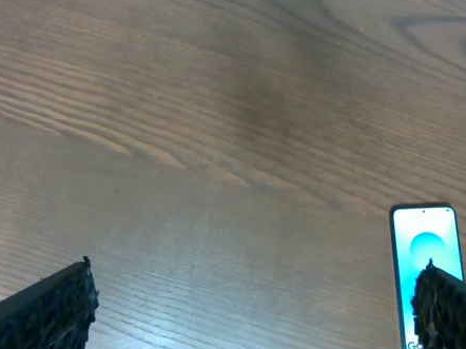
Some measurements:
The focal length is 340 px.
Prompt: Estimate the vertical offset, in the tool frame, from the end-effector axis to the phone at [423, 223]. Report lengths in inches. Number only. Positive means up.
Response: -6.0

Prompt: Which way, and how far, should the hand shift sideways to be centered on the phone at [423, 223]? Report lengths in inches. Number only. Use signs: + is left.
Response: -7.2

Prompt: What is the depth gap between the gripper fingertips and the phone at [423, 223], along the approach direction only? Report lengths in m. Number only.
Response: 0.243

